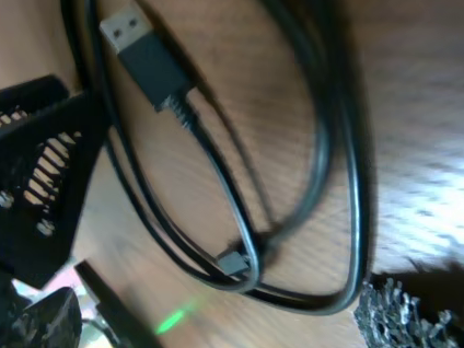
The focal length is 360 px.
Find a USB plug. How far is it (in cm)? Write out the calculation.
Position in the image: (157, 73)
Edges: (116, 14), (175, 98)
Apparent size = sqrt((175 - 116)^2 + (98 - 14)^2) = 103 px
Physical size ≈ 3.1 cm
Depth = focal length * physical size / apparent size = 360 * 3.1 / 103 = 10.8 cm
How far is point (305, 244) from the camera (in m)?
0.10
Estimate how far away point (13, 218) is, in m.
0.14
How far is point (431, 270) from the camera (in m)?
0.07
